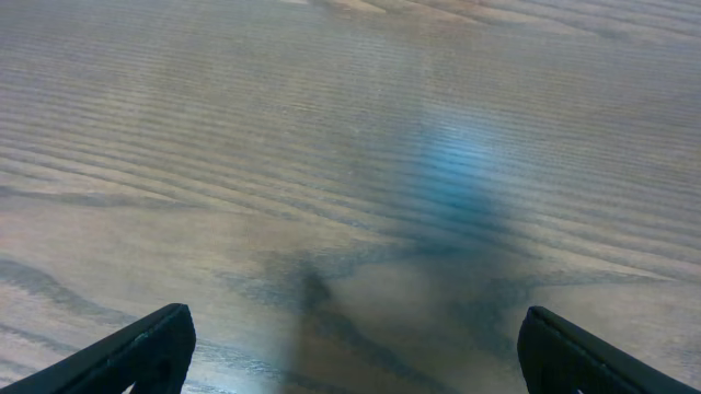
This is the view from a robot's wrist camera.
The picture puts the point at [209, 73] at a depth of 24.6 cm.
The point at [209, 73] and the point at [393, 201] sit about 15.7 cm from each other.
The point at [37, 244] appears at a camera distance of 19.4 cm.
